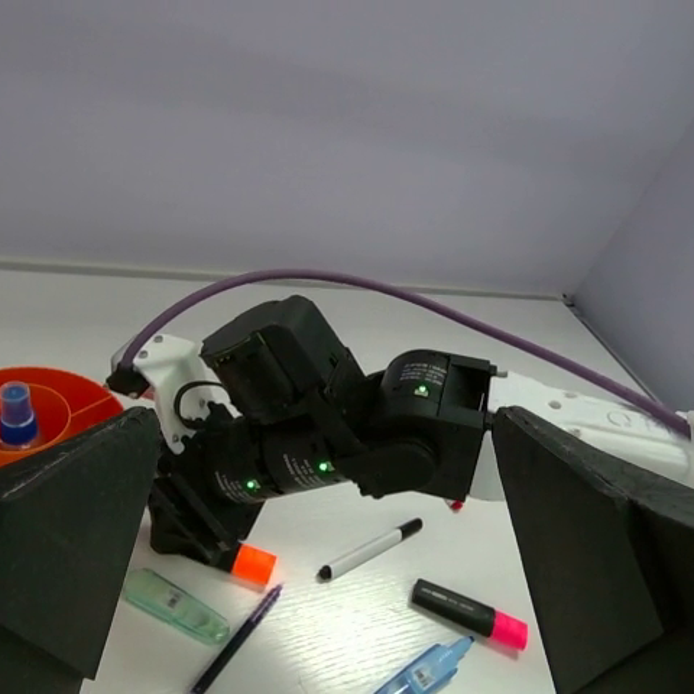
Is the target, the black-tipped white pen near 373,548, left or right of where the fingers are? Right, as far as I can tell.
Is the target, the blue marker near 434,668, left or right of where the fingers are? Looks like right.
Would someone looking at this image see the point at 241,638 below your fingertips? Yes.
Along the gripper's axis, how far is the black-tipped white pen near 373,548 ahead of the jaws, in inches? That'd be 4.3 in.
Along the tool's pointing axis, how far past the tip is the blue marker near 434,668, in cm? Close to 0.6 cm.
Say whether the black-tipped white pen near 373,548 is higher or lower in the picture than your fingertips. In the picture, the black-tipped white pen near 373,548 appears lower than the fingertips.
